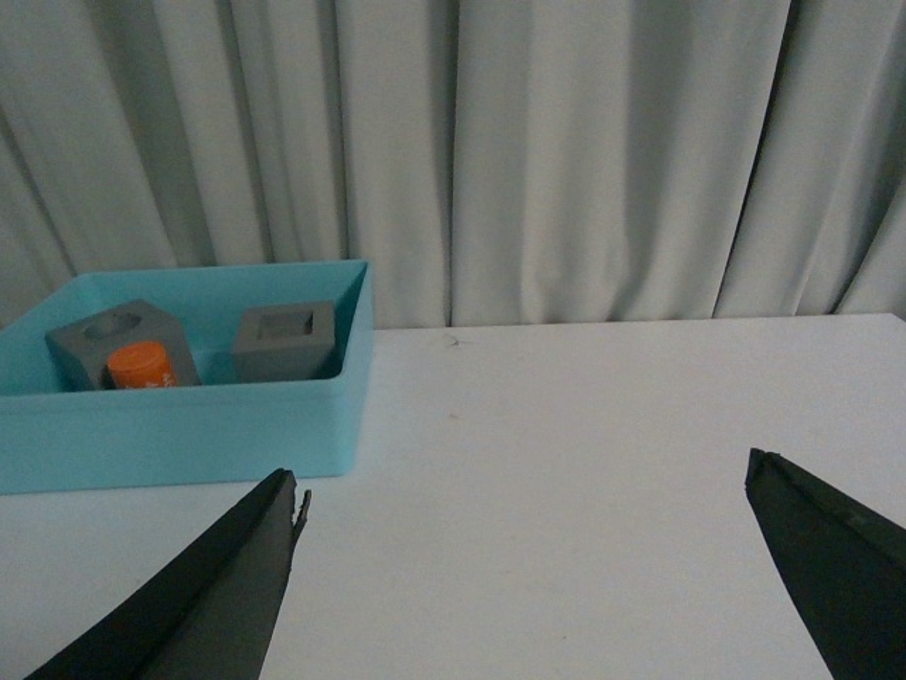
(1) Give the horizontal offset in the image from the fingertips to the gray cube at (285, 340).
Solution: 16.0 cm left
(2) Give the depth of the gray cube at (285, 340) relative to the camera.
Solution: 50.2 cm
(3) Tell me the distance from the viewpoint to the blue box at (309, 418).
Solution: 43.0 cm
(4) If the gripper were to line up with the blue box, would it shift left or right?
Solution: left
